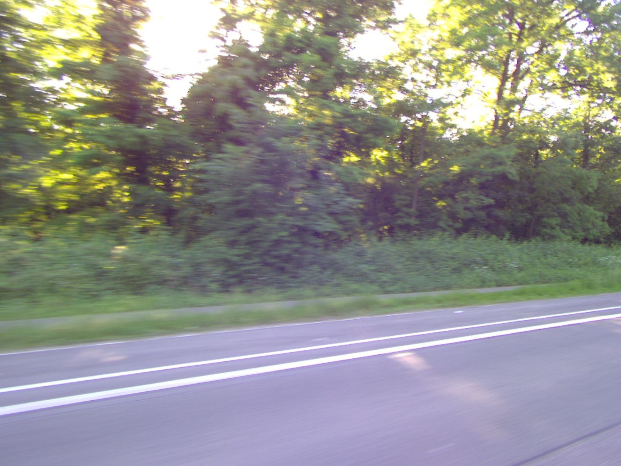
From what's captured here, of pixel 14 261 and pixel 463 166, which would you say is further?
pixel 463 166

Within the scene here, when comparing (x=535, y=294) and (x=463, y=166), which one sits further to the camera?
(x=463, y=166)

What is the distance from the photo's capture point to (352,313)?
9278 millimetres

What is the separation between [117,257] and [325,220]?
20.9 feet

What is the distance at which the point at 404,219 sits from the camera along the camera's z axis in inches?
876

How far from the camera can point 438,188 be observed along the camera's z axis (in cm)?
2597

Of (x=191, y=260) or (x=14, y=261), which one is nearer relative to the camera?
(x=14, y=261)

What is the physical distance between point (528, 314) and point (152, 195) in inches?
471

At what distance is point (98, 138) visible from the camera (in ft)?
43.3

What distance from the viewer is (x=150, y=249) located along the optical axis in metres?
12.4

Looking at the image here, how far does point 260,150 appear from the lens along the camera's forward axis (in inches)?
557

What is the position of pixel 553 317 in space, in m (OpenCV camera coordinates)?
(5.00, 1.66, 8.60)

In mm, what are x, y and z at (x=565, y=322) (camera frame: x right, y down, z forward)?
(4770, 1620, 7851)

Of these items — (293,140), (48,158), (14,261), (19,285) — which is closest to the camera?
(19,285)

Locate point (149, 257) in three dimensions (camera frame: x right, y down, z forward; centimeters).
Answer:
(-475, 70, 1224)

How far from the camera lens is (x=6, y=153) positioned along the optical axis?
1474 centimetres

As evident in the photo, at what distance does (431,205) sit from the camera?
23358 mm

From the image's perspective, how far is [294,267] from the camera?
45.6ft

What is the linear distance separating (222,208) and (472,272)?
33.9 ft

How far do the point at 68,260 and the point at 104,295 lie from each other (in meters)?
1.61

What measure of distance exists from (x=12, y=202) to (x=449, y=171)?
1815 cm

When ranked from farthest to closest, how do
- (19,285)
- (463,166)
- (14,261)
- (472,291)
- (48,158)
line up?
1. (463,166)
2. (48,158)
3. (472,291)
4. (14,261)
5. (19,285)

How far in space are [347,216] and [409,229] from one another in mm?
6101
